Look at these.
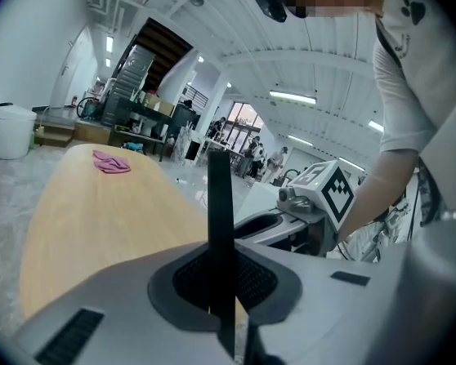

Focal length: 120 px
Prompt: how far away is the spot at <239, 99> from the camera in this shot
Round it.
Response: about 4.4 meters

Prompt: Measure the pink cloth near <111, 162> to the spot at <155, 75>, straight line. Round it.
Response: about 3.9 meters

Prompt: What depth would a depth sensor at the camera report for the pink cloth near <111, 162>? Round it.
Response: about 0.4 meters

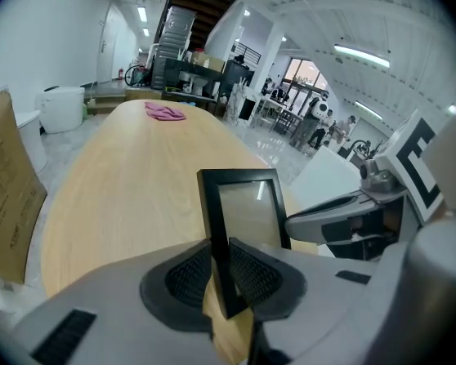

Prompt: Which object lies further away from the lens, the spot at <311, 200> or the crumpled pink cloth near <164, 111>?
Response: the spot at <311, 200>

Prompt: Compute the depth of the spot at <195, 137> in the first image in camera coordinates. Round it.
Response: about 2.4 meters

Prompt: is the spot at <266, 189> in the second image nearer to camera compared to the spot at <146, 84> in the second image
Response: yes

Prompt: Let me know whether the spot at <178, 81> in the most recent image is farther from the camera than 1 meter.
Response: yes

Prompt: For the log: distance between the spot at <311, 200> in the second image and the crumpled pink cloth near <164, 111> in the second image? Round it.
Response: about 1.0 meters

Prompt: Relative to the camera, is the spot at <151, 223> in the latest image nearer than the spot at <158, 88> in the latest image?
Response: yes

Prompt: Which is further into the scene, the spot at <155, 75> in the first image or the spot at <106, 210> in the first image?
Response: the spot at <155, 75> in the first image

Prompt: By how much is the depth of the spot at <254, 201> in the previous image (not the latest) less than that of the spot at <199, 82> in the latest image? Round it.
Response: 1.0 meters

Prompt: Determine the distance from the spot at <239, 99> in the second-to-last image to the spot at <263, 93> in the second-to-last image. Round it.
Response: about 1.4 meters

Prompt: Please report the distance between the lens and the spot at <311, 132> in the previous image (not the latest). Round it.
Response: about 4.2 meters

